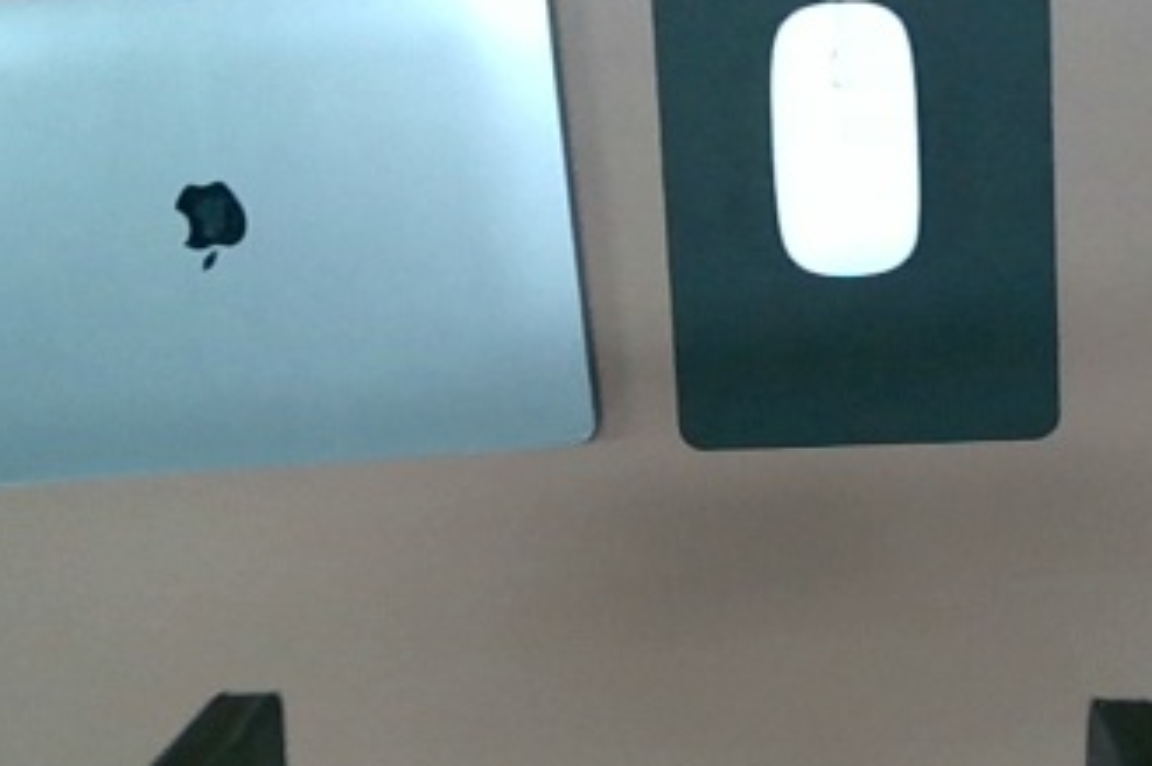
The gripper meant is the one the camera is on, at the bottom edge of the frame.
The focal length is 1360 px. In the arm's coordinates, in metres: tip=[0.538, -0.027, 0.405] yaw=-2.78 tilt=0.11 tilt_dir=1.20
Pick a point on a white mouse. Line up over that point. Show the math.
White mouse: at (845, 96)
Going straight down, the gripper lands at: (820, 202)
Offset right in the picture ≈ 0.011 m
Offset up in the picture ≈ 0.044 m
Picture right, in the arm's axes = (cos(yaw), sin(yaw)) = (cos(-2.78), sin(-2.78)) = (-0.935, -0.354)
Picture up, in the arm's axes = (-sin(yaw), cos(yaw)) = (0.354, -0.935)
Move = offset right · picture right + offset up · picture up = 0.011 · (-0.935, -0.354) + 0.044 · (0.354, -0.935) = (0.005, -0.045) m
New position = tip + move = (0.538, -0.027) + (0.005, -0.045) = (0.543, -0.072) m
Length of the move = √(0.005² + (-0.045)²) = 0.045 m
Lined up before the move (within 0.02 m)? 0.045 ≥ 0.02, so no
